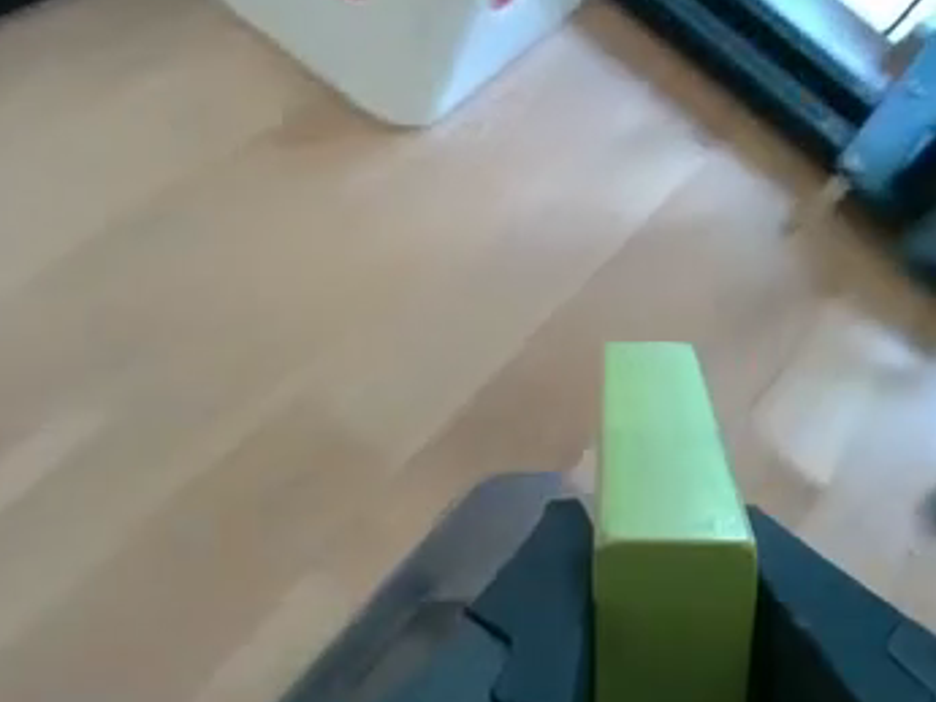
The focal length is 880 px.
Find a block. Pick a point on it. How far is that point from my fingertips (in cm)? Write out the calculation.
Where the fingertips would meet: pixel (651, 558), depth ≈ 11.0 cm
Block: pixel (674, 556), depth ≈ 8.0 cm
Ahead = object depth − fingertip depth = 8.0 − 11.0 = -3.0 cm
Right of the fingertips ≈ -0.1 cm
Down from the fingertips ≈ -0.5 cm
Distance = √(ahead² + right² + down²) = √((-3.0)² + (-0.1)² + (-0.5)²) = 3.0 cm
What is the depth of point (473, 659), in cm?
6.8
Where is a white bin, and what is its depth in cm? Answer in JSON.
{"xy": [408, 44], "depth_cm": 35.8}
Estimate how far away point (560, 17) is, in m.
0.477
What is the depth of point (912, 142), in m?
0.501
